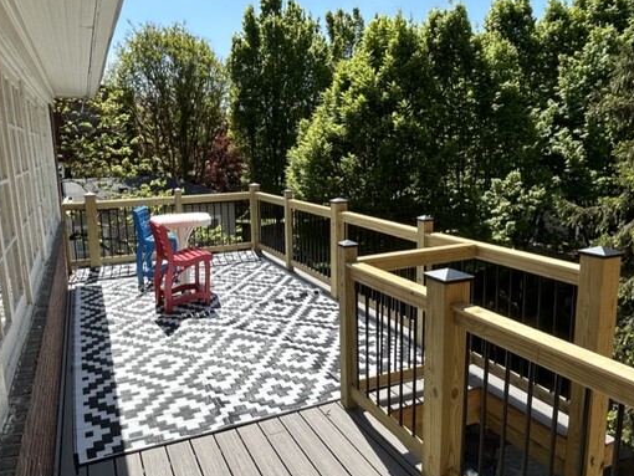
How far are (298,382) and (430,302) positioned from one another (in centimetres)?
163

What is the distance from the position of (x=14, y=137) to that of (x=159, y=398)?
7.34 ft

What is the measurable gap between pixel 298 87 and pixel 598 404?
1789cm

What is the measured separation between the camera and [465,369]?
7.12 feet

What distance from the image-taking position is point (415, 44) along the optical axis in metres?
12.6

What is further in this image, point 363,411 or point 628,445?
point 628,445

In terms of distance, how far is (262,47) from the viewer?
18246 mm

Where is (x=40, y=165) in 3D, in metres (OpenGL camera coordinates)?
(-3.25, 0.85, -5.34)

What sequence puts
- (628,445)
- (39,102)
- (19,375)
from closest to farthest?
(19,375)
(39,102)
(628,445)

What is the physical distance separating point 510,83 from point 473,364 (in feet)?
38.2

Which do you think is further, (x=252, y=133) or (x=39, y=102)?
(x=252, y=133)

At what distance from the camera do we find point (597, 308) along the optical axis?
2.39m

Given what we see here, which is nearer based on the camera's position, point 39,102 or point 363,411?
point 363,411

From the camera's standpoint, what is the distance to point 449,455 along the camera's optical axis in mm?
2216

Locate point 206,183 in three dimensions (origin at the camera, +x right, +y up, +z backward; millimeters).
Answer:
(-4570, 2271, -19277)

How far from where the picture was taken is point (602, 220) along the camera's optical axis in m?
9.23

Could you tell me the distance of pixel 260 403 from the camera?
10.3 feet

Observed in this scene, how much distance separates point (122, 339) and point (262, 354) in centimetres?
138

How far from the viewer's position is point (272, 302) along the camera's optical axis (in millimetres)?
5267

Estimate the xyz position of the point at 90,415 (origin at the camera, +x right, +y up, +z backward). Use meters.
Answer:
(-1.47, -1.15, -2.99)

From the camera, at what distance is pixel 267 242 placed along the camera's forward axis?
7560 millimetres

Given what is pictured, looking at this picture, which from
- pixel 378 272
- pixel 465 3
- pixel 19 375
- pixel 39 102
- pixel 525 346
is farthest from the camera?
pixel 465 3

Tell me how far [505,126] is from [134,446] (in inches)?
507
